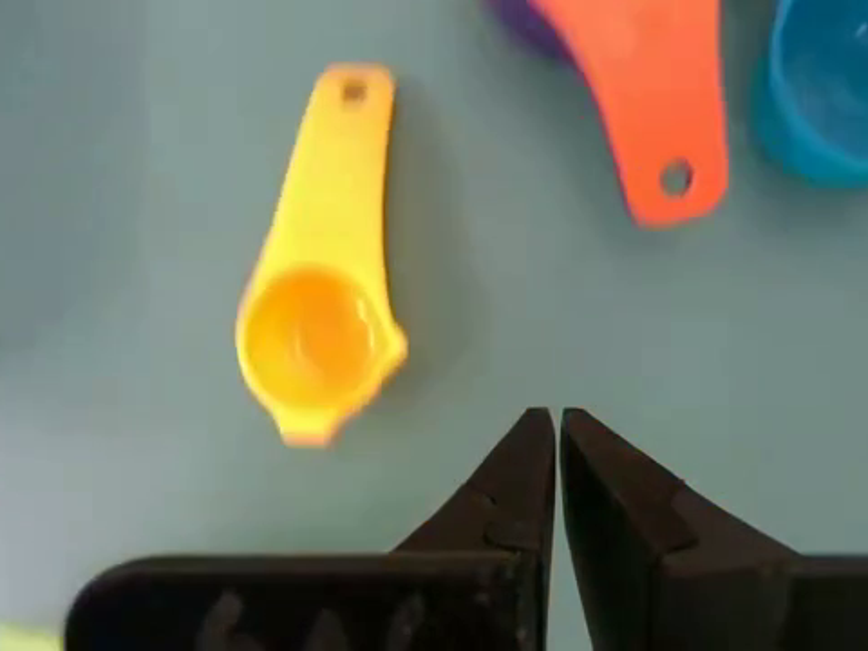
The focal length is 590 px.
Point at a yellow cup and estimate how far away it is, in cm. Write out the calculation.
Position in the image: (322, 346)
Endpoints: (309, 103), (325, 442)
Size in the image = sqrt((325 - 309)^2 + (442 - 103)^2) = 339 px
Physical size ≈ 11.8 cm
Depth = focal length * physical size / size in the image = 590 * 11.8 / 339 = 20.5 cm
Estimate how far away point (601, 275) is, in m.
0.208
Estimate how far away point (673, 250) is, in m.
0.207
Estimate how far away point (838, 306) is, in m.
0.203
